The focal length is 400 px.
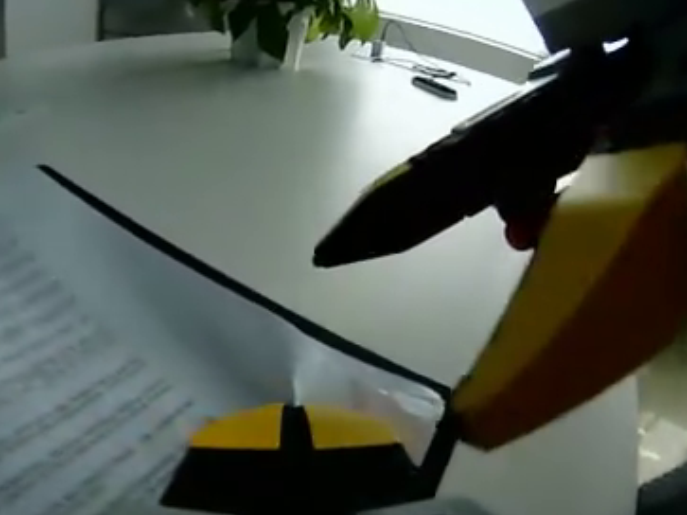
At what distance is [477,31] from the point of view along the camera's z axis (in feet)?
6.161

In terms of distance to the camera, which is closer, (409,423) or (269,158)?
(409,423)

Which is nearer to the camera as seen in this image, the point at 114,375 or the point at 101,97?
the point at 114,375

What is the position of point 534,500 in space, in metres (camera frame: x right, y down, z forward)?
(0.073, 0.091, 0.116)

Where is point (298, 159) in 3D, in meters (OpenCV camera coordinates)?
(-0.036, -0.079, 0.318)

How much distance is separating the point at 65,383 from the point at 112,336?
2.8cm

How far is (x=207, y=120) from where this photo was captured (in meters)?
0.364

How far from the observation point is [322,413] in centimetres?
10.7

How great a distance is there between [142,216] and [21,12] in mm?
2697

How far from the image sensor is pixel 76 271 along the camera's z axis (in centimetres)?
15.1

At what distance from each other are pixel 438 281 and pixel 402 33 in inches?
85.60

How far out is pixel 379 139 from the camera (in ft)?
1.316

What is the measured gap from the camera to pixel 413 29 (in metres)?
1.939

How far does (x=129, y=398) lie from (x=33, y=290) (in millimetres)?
75

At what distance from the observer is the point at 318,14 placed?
2.082ft

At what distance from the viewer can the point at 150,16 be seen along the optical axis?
2.458 meters

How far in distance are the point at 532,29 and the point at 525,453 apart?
229.2cm

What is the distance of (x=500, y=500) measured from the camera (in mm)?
116

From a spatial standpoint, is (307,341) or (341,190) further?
(341,190)

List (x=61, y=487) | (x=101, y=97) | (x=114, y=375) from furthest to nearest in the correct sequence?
(x=101, y=97) → (x=114, y=375) → (x=61, y=487)

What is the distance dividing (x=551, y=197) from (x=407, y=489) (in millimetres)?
120

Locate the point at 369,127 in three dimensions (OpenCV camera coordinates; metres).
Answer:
(0.032, -0.143, 0.430)

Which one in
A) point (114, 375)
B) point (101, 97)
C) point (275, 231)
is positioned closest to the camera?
point (114, 375)
